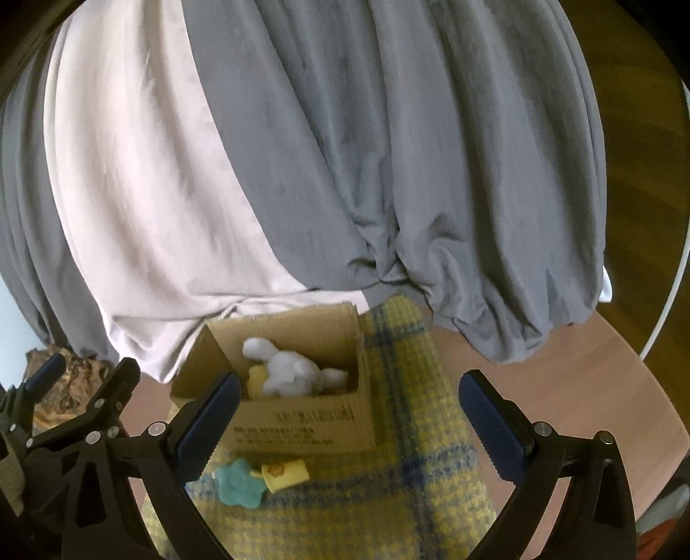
Seen from the camera, the point at x=212, y=128 lies at a depth of 36 cm.
The camera depth at the point at x=520, y=170 is 31 cm.
The distance from the camera to the point at x=332, y=504 is 26 cm.
The 3D distance between the point at x=127, y=262 and the point at x=332, y=504 comes to 50 cm.
